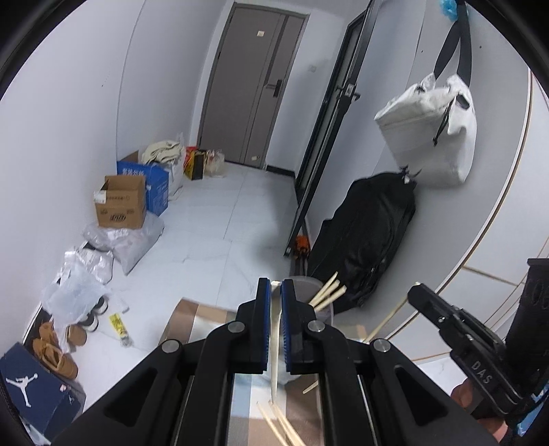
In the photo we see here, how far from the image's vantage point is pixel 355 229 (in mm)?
522

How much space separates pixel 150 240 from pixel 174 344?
111.6 centimetres

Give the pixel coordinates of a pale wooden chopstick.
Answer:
(274,360)

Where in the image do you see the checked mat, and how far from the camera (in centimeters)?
(192, 316), 38.4 centimeters

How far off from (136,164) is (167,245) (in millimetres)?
507

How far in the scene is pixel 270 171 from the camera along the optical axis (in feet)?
8.02

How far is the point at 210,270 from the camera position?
1.03 m

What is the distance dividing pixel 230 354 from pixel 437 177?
1.602 feet

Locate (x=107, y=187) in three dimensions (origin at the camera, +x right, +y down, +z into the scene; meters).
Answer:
(-0.870, -0.245, 0.836)

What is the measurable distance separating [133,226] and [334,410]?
1.13 meters

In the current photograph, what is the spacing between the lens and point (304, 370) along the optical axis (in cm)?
6.2

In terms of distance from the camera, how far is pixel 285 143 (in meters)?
2.26

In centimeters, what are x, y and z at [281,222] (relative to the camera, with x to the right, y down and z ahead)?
(5.6, -9.0, 158.6)

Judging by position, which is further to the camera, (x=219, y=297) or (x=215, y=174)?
(x=215, y=174)

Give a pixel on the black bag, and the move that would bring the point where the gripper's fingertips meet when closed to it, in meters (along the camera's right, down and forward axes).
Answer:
(367, 237), offset (0.227, -0.027, 0.348)

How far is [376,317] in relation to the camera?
54.5 cm

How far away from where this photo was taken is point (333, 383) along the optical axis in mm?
48

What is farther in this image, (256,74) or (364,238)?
(256,74)

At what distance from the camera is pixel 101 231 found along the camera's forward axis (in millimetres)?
806

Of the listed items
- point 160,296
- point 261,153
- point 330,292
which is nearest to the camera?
point 330,292
